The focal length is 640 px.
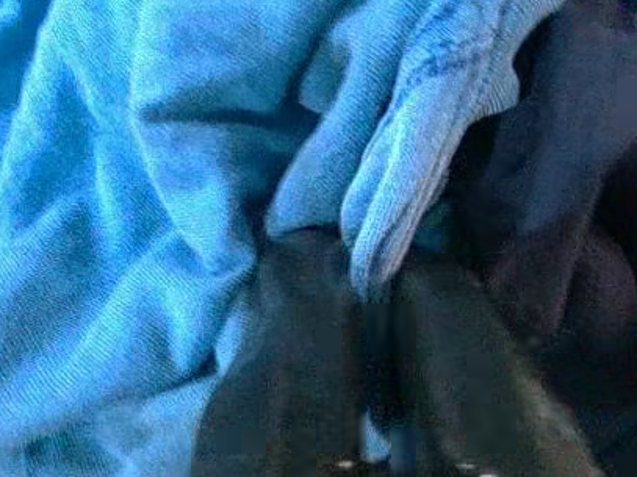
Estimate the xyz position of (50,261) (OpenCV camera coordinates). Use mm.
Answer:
(-43, 4, 101)

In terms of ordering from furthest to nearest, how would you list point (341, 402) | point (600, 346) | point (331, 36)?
point (600, 346)
point (331, 36)
point (341, 402)

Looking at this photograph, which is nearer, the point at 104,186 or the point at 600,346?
the point at 104,186

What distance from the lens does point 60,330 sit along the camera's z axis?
9.8 centimetres

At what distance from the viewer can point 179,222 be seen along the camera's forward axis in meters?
0.096

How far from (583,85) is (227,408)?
3.20 inches

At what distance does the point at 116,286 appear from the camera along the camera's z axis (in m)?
0.100

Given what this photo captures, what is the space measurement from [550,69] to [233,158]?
5.4cm

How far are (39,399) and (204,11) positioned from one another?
6.3 cm

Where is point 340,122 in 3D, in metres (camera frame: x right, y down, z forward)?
(0.003, -0.016, 0.087)

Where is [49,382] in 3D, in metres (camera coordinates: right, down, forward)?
(-0.041, 0.022, 0.096)

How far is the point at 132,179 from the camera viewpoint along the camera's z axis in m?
0.103

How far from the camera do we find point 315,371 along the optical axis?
0.064 meters

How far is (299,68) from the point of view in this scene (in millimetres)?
92

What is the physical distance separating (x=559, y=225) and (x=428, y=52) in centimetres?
4.4

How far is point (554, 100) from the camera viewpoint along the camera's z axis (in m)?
0.103

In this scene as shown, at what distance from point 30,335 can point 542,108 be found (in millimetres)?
90

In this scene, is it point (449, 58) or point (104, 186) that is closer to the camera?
point (449, 58)

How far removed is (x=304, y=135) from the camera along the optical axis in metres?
0.098

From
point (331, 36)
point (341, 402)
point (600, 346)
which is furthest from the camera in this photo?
point (600, 346)

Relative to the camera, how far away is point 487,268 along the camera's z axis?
99 mm
